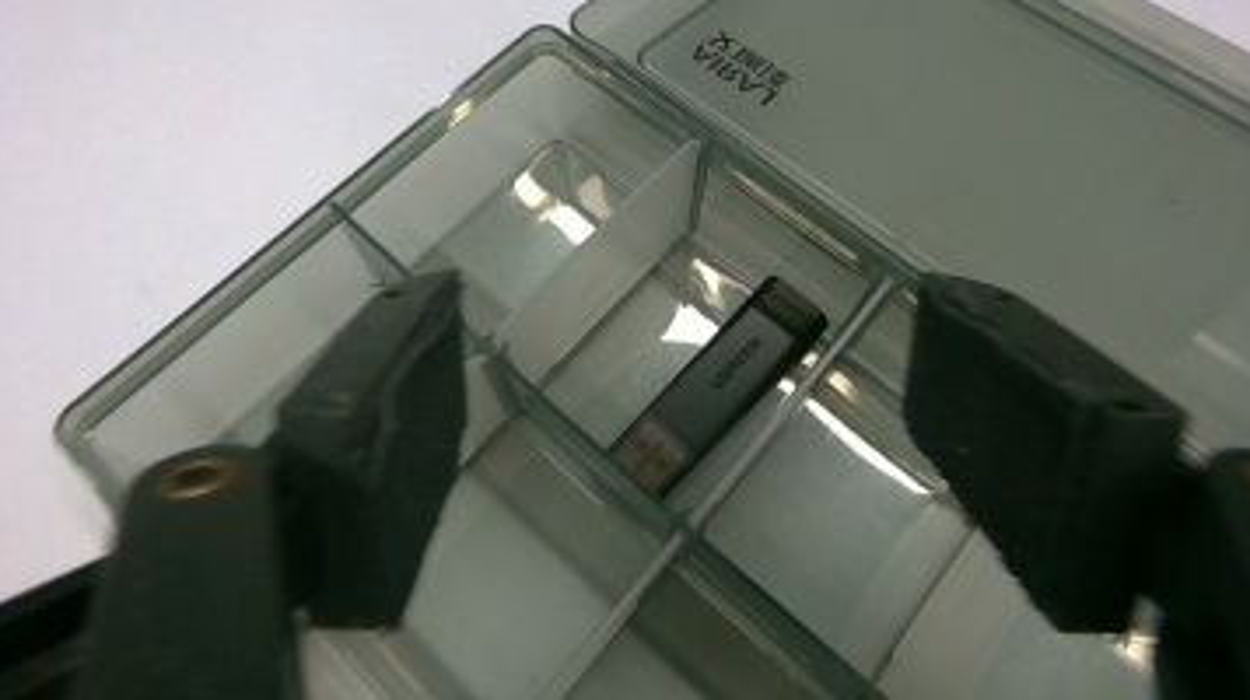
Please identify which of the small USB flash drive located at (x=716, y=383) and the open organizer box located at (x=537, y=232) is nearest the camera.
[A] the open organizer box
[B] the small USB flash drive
[B]
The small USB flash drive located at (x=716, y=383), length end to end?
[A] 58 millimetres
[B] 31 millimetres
[A]
